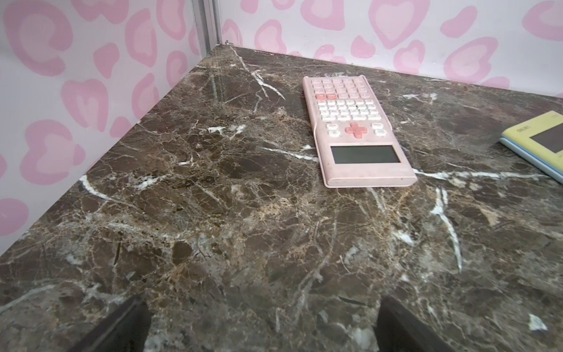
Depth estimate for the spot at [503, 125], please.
11 in
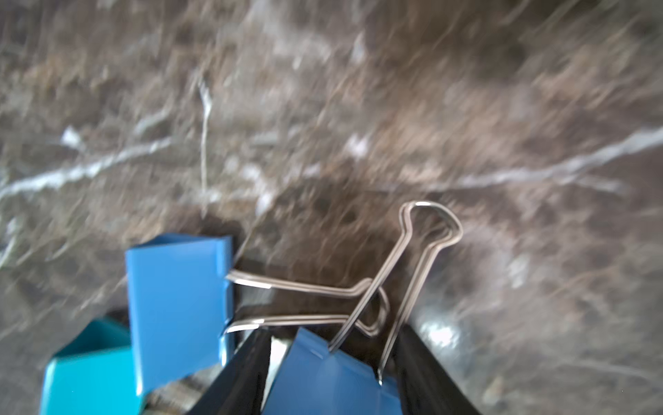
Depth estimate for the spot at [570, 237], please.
3 in
